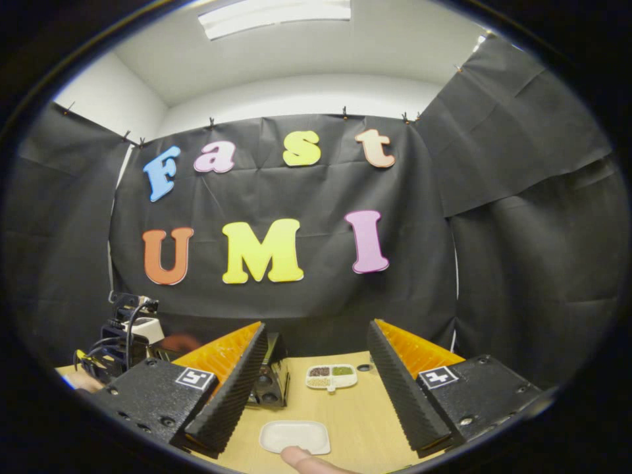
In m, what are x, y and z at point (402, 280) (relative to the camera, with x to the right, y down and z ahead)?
(0.385, 0.219, 0.863)

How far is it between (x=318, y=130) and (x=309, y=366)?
127.8 centimetres

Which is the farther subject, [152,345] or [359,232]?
[359,232]

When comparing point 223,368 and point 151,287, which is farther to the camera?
point 151,287

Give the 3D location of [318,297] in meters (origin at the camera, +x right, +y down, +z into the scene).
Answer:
(0.010, 0.282, 0.839)

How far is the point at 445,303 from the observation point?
0.816 metres

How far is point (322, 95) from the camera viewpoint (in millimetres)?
1221

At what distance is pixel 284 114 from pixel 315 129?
28.3 cm

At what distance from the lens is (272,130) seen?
1042 mm

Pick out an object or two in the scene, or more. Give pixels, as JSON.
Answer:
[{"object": "white square plate", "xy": [295, 437]}]

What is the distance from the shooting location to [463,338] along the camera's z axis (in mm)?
692

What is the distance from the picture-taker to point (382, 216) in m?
0.913

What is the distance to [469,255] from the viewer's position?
74.0 centimetres

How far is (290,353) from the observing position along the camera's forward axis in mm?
764

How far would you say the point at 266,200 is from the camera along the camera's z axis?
0.948 meters

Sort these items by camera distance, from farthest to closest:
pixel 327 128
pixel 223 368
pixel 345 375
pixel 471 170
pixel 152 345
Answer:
pixel 327 128
pixel 471 170
pixel 345 375
pixel 152 345
pixel 223 368

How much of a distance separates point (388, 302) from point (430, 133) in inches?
40.48

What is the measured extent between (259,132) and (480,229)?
1.237 m
